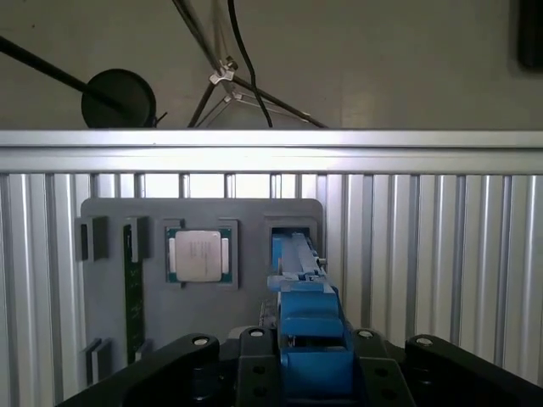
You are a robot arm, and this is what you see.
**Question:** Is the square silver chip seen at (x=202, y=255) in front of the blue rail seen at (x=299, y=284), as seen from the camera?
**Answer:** no

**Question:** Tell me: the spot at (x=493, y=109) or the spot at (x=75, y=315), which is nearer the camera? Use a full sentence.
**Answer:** The nearer to the camera, of the spot at (x=493, y=109) and the spot at (x=75, y=315), is the spot at (x=75, y=315).

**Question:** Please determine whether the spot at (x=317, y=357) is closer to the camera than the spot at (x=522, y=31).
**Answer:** yes

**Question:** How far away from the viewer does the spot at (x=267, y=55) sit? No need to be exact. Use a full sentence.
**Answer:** From the lens, the spot at (x=267, y=55) is about 42 inches away.

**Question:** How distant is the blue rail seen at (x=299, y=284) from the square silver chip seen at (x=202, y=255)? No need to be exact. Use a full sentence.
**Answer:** A string stretched from the square silver chip seen at (x=202, y=255) to the blue rail seen at (x=299, y=284) would measure 6 inches.

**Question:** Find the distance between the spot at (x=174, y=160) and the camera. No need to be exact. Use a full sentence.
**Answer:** From the lens, the spot at (x=174, y=160) is about 11 inches away.

